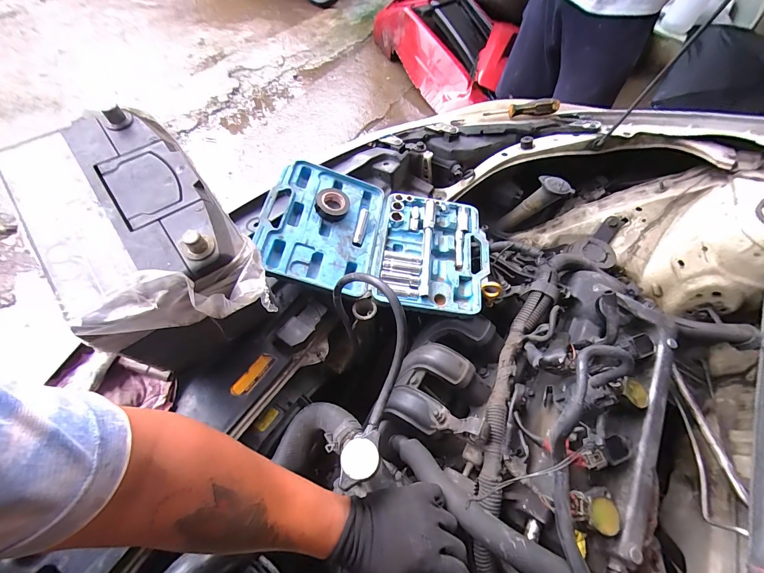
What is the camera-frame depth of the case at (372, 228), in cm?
58.5
